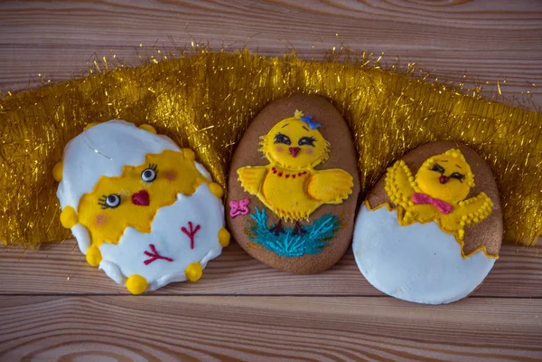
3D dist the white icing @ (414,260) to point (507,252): 6.5 centimetres
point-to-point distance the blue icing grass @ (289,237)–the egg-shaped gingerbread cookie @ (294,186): 2.8 centimetres
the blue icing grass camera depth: 41.2 centimetres
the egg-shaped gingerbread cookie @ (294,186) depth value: 41.3 centimetres
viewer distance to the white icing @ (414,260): 41.2 centimetres
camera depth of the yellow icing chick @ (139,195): 41.1 centimetres
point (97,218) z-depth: 40.9 centimetres
